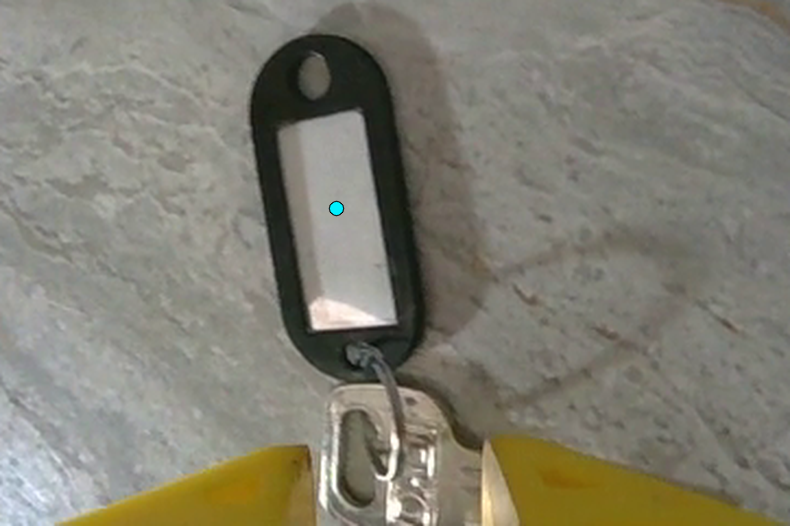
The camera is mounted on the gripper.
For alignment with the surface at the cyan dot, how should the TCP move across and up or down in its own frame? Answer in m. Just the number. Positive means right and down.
(-0.008, -0.014)
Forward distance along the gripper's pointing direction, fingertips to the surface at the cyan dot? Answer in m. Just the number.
0.037
